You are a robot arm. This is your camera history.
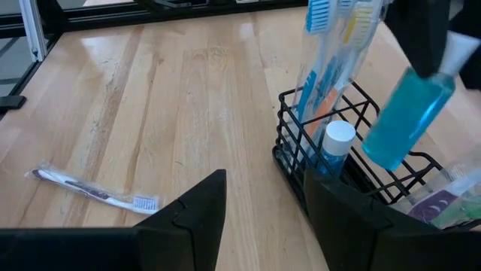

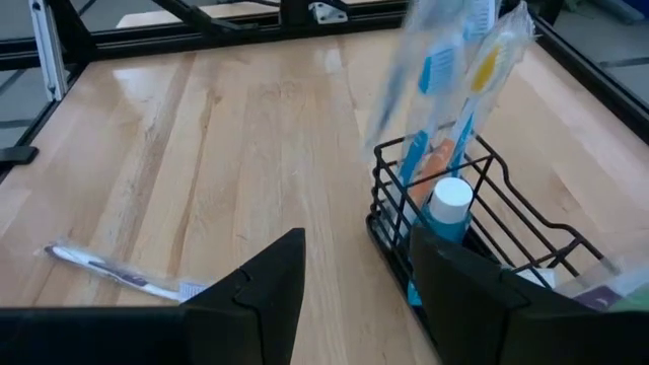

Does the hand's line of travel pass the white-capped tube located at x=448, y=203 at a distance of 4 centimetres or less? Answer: no
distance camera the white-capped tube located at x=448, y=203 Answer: I'd estimate 19.4 centimetres.
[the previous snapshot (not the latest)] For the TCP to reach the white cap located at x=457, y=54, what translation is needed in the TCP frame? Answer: Go 11.1 centimetres right, 5.1 centimetres up and 4.9 centimetres forward.
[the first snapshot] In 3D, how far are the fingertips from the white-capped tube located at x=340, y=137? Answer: About 10.7 centimetres from the white-capped tube located at x=340, y=137.
